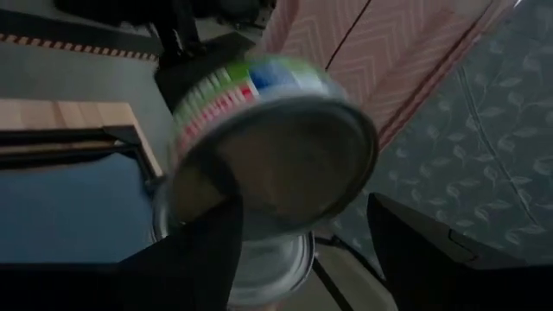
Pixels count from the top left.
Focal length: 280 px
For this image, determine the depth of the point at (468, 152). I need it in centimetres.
126.6 centimetres
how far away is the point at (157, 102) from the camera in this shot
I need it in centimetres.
210.9 centimetres
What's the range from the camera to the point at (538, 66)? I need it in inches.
42.7 inches
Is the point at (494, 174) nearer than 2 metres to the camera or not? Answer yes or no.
yes
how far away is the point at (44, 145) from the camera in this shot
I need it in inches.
19.0 inches
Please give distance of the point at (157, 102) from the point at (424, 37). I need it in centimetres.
179.4 centimetres
